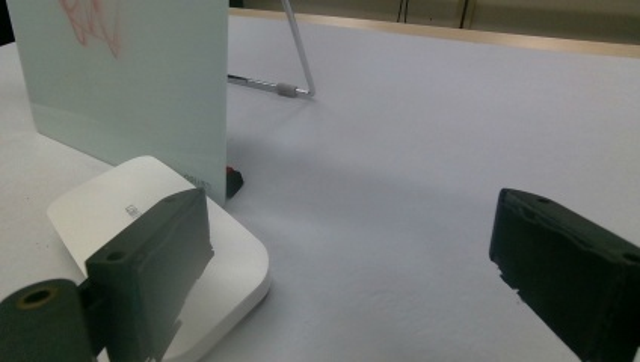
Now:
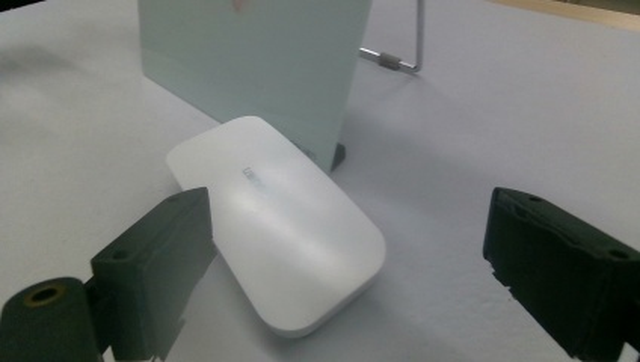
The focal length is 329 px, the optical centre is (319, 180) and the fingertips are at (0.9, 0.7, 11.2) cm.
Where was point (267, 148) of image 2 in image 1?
[154, 183]
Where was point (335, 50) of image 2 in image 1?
[206, 80]
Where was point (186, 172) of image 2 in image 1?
[67, 222]
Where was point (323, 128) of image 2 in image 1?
[210, 157]
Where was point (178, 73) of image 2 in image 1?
[70, 124]
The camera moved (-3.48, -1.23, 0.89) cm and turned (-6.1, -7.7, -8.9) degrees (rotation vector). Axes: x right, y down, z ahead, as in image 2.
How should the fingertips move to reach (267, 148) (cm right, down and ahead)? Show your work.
In image 1: (154, 183)
Lens distortion: small
Without the rotation = (154, 183) rotated by (6.1, 7.7, 8.9) degrees = (209, 128)
Shift in x = 209 - 267 = -58 px
Pixels from centre = 209 - 319 = -110 px
Depth = (focal length * move right - pixels from centre * move ahead) / shift = (329 * (-3.48) - (-110) * 0.89) / (-58) = (-1144.92 - (-97.9)) / (-58) = -1047.02 / (-58) = 18.1 cm
Right of the camera = (x - centre x) * depth / focal length = (267 - 319) * 18.1 / 329 = -2.9 cm
Down from the camera = (y - centre y) * depth / focal length = (148 - 180) * 18.1 / 329 = -1.8 cm
From the fingertips = (right, down, depth) - fingertips = (-2.9, -1.8, 18.1) - (0.9, 0.7, 11.2) = (-3.8, -2.5, 6.9) cm
Is that point where the fingertips would close? no
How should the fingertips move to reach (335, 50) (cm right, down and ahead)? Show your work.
In image 1: (206, 80)
Lens distortion: small
Without the rotation = (206, 80) rotated by (6.1, 7.7, 8.9) degrees = (269, 31)
Shift in x = 269 - 335 = -66 px
Pixels from centre = 269 - 319 = -50 px
Depth = (focal length * move right - pixels from centre * move ahead) / shift = (329 * (-3.48) - (-50) * 0.89) / (-66) = (-1144.92 - (-44.5)) / (-66) = -1100.42 / (-66) = 16.7 cm
Right of the camera = (x - centre x) * depth / focal length = (335 - 319) * 16.7 / 329 = 0.8 cm
Down from the camera = (y - centre y) * depth / focal length = (50 - 180) * 16.7 / 329 = -6.6 cm
From the fingertips = (right, down, depth) - fingertips = (0.8, -6.6, 16.7) - (0.9, 0.7, 11.2) = (-0.1, -7.3, 5.5) cm
Is that point where the fingertips would close? no
